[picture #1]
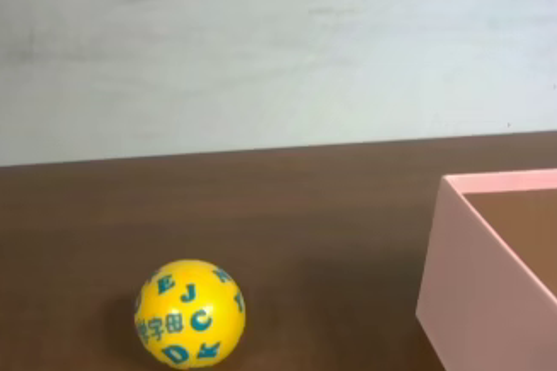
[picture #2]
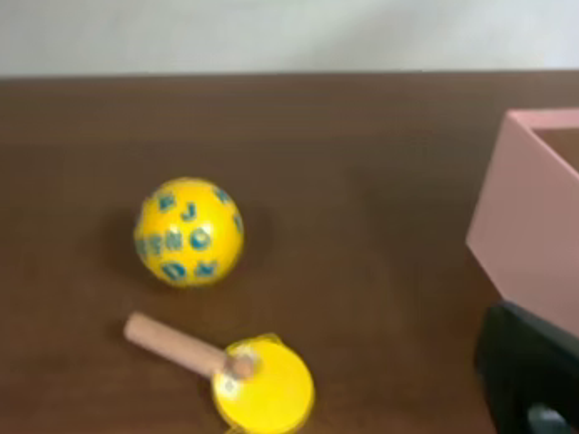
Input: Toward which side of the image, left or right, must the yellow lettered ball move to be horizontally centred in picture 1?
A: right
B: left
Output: A
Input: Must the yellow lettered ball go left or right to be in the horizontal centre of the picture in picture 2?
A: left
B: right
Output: B
